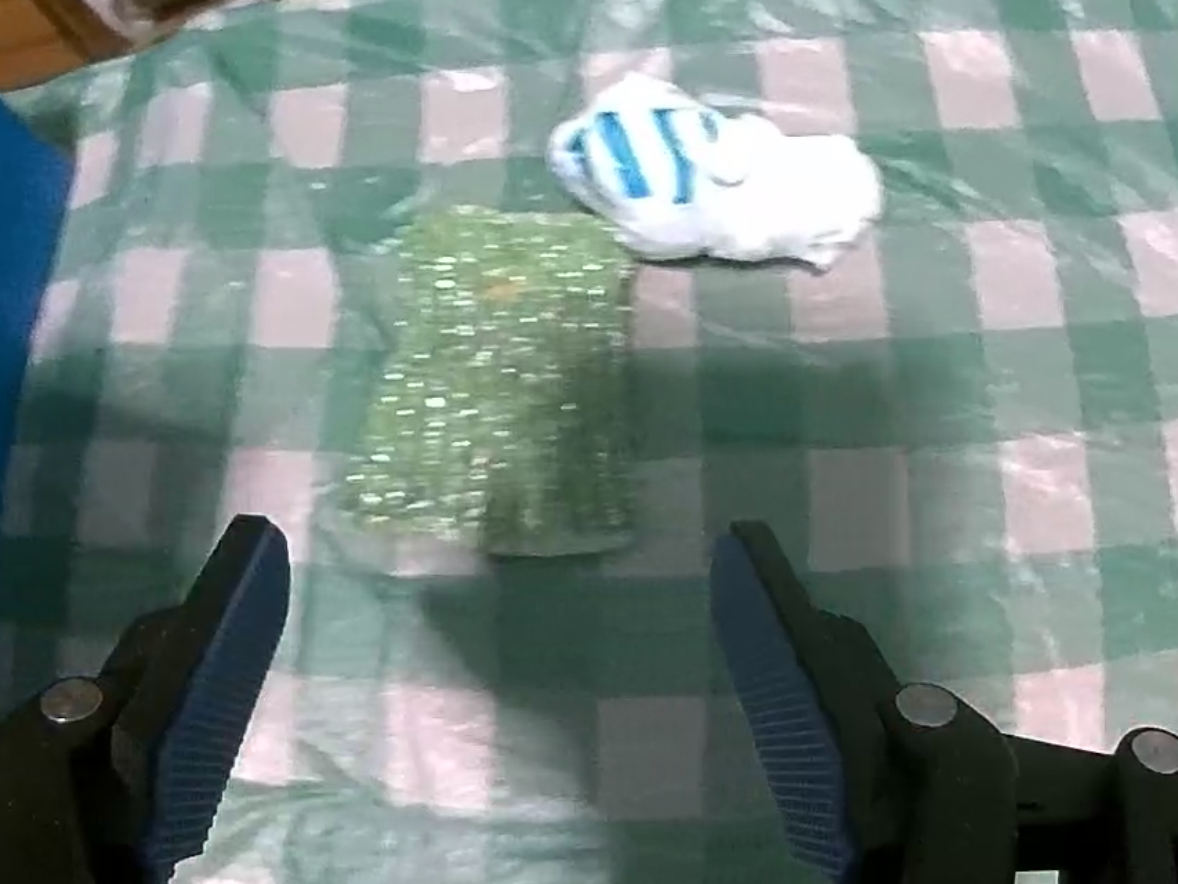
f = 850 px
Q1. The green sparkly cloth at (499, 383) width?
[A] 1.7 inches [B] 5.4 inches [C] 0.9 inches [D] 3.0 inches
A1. [D] 3.0 inches

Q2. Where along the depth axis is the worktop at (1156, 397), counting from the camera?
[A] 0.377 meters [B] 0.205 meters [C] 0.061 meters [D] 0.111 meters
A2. [B] 0.205 meters

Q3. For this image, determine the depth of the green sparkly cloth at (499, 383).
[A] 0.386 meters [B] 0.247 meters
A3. [B] 0.247 meters

